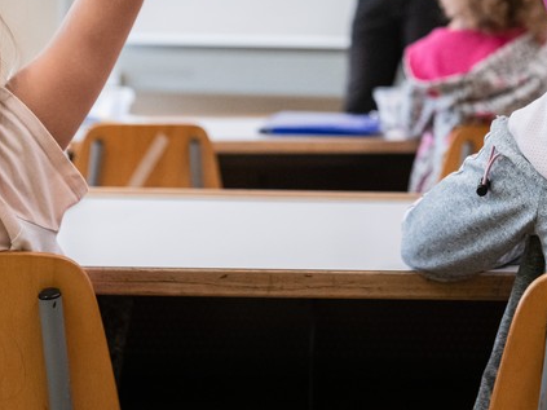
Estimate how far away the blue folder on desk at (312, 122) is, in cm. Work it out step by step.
Opposite edges: (261, 124), (380, 126)
Actual span ≈ 26.3 cm
Span in the image = √((380 - 261)² + (126 - 124)²) = 119 px
Focal length ≈ 1160 px
Distance = focal length · actual span / span in the image = 1160 · 26.3 / 119 = 256.4 cm
